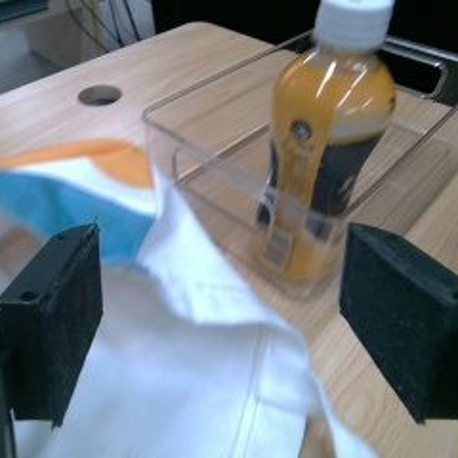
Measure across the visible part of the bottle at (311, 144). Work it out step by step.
Real size ≈ 4.9 cm
Edge pixels: (272, 139), (370, 152)
Size in pixels = √((370 - 272)² + (152 - 139)²) = 99 px
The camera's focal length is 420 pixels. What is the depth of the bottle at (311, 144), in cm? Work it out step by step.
Depth = focal length × real size / size in pixels = 420 × 4.9 / 99 = 20.8 cm
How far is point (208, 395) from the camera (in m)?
0.217
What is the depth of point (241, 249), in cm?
30.3
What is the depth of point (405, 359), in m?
0.077
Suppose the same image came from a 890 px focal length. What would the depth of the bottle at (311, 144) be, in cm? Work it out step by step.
Depth = focal length × real size / size in pixels = 890 × 4.9 / 99 = 44.1 cm
